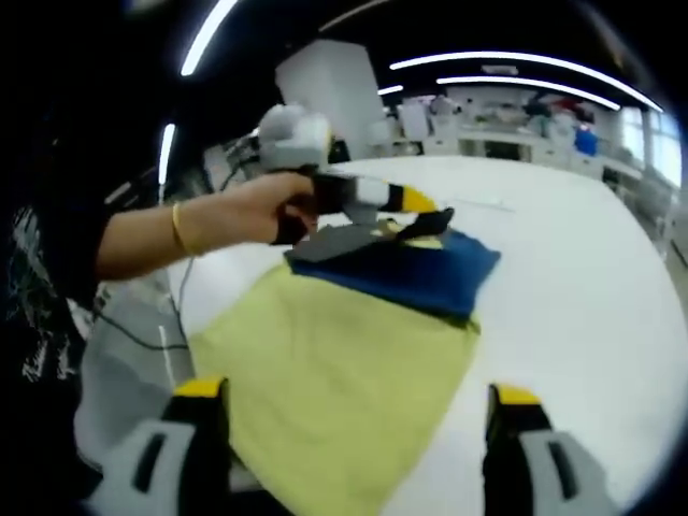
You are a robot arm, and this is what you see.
Q: How much distance separates the camera from the spot at pixel (488, 305)? I need it in cm.
A: 21.8
Q: How much distance separates the camera from the spot at pixel (453, 410)? I need it in cm.
A: 15.0
Q: How much distance separates the camera from the spot at pixel (412, 256)? I need it in cm.
A: 32.6
Q: How much distance separates the camera from the spot at pixel (370, 217)? I need it in cm.
A: 21.7
Q: How much distance separates the camera from the spot at pixel (541, 234)? I need it in cm.
A: 27.0
Q: How much distance separates the camera from the spot at pixel (503, 264)? I need it in cm.
A: 25.4
Q: What depth does the camera see the spot at pixel (312, 203) at? I need it in cm.
A: 19.9
Q: How far is the spot at pixel (412, 256) to the spot at pixel (503, 264)? I need it in cm.
A: 13.5
